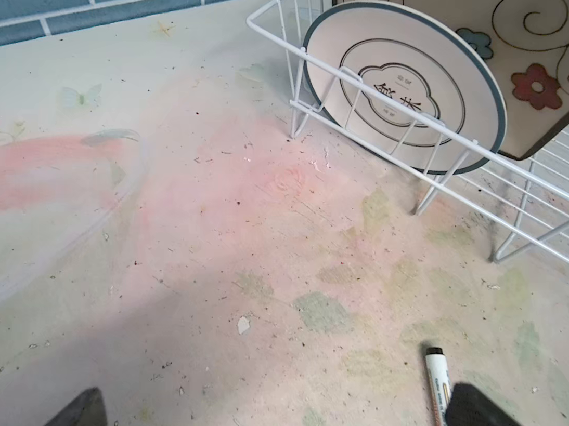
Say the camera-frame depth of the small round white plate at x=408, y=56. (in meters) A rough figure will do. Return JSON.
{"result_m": 0.26}
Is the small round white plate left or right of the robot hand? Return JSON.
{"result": "right"}
